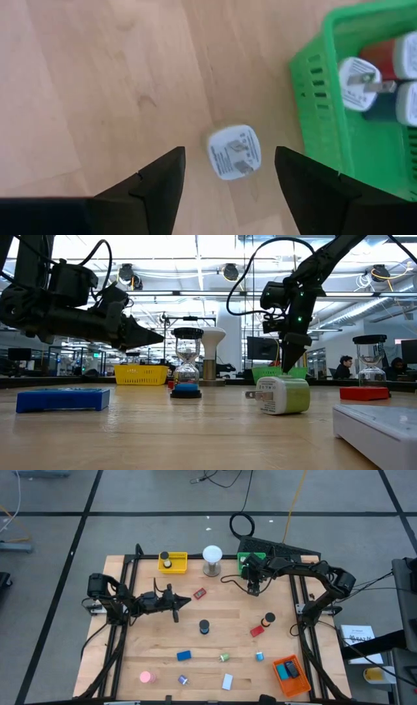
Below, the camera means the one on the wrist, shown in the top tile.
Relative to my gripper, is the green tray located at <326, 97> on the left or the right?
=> Right
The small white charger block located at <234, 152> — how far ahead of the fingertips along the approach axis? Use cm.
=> 1.1 cm
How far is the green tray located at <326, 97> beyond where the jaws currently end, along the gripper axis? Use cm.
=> 1.6 cm
